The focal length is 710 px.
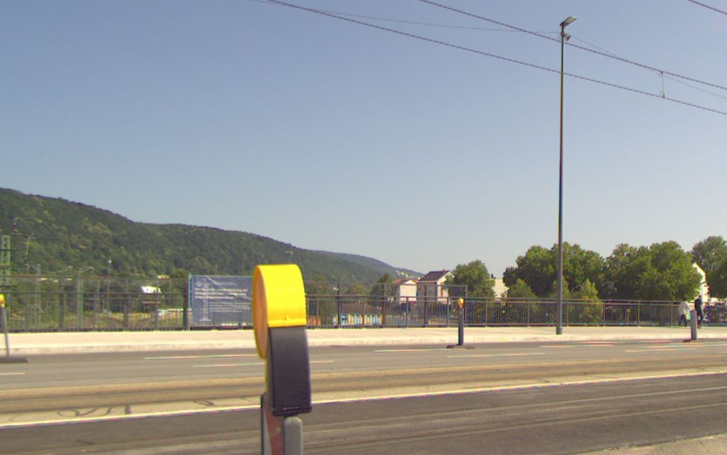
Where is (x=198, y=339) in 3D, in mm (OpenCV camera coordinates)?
(-4840, 3219, 21650)

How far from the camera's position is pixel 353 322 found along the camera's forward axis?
2916 cm

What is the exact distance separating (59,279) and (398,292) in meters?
12.6

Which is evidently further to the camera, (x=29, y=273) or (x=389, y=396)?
(x=29, y=273)

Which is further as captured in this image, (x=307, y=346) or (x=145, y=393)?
(x=307, y=346)

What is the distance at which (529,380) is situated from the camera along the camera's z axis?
30.1 ft

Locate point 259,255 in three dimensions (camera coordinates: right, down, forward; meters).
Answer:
(-0.19, 0.05, 1.38)

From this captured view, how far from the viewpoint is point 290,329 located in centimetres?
2519

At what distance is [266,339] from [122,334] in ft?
14.0

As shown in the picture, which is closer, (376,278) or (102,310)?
(102,310)

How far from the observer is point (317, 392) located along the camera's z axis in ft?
27.7

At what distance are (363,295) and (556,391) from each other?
69.2 ft

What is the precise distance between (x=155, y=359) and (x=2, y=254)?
3035 centimetres

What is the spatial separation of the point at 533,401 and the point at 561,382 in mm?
1793

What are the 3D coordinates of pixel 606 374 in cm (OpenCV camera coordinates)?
(352, 204, 978)

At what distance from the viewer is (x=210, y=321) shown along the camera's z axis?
26.8 m

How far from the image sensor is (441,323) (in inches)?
1173

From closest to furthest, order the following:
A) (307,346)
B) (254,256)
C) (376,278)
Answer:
(254,256) < (307,346) < (376,278)

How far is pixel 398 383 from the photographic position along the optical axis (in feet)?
29.6

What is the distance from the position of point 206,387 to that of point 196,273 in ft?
59.5

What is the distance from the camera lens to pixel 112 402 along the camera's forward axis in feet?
25.2

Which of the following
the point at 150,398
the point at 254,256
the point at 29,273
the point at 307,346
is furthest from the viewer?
the point at 29,273

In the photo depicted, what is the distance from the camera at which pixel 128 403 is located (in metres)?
7.53
